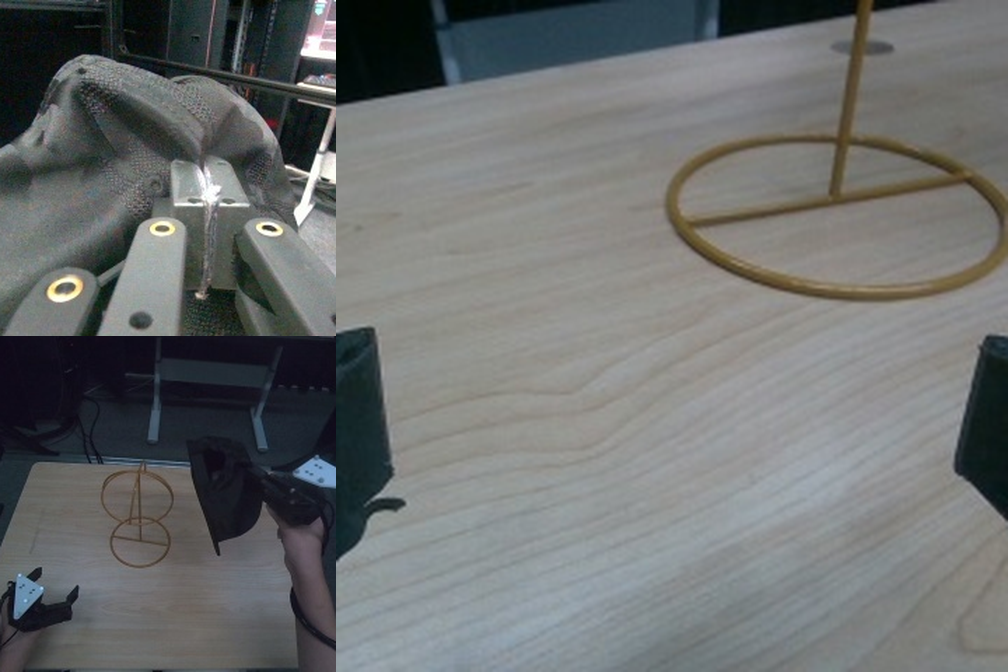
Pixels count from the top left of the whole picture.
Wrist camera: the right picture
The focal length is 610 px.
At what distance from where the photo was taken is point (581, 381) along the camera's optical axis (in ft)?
0.684

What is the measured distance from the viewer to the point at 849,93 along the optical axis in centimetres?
27.0

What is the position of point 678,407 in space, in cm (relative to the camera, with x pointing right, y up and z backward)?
(0.2, -2.3, -20.0)

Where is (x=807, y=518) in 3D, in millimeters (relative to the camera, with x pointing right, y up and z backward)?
(36, -50, -169)

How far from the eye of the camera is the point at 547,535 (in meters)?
0.163

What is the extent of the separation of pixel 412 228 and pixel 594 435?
168 mm

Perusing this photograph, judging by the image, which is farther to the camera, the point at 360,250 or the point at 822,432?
the point at 360,250

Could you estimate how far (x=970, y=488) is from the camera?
0.178 metres

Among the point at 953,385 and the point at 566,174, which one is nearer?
the point at 953,385

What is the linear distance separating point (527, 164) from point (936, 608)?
29.5cm

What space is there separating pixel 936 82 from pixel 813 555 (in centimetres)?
39.7

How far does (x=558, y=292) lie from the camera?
0.249 metres

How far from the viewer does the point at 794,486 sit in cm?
17.8

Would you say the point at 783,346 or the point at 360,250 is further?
the point at 360,250

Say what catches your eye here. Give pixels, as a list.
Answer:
- flat base ring (841, 217)

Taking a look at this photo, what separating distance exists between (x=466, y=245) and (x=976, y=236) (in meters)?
0.230

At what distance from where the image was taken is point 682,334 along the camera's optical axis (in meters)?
0.229

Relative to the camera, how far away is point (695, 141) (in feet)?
1.204
